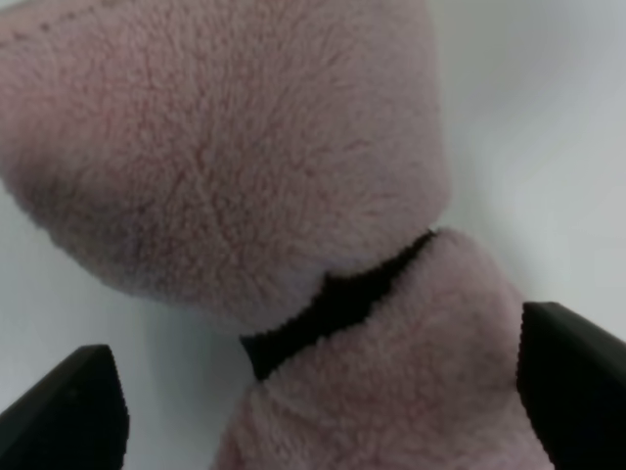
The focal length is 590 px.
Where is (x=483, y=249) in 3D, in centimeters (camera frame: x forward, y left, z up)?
(13.7, -3.9, -0.3)

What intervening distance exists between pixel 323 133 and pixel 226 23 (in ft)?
0.082

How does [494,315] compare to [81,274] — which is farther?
[81,274]

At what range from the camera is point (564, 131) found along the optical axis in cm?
20.2

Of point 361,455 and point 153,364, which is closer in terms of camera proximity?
point 361,455

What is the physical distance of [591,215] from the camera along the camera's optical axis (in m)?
0.209

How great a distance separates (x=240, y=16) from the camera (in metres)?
0.103

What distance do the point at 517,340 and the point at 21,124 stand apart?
0.342 feet

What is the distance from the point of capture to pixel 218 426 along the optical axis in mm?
188

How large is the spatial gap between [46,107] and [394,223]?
66mm

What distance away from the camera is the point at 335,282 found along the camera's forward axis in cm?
11.9

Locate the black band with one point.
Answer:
(333, 305)

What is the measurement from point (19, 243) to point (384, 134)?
4.38 inches

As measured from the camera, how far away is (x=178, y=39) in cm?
10.2

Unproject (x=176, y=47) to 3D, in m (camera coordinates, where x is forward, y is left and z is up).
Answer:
(0.102, 0.023, 0.032)

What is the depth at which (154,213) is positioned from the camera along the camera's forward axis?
10.6cm

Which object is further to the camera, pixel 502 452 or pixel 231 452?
pixel 231 452

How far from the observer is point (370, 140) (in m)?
0.111
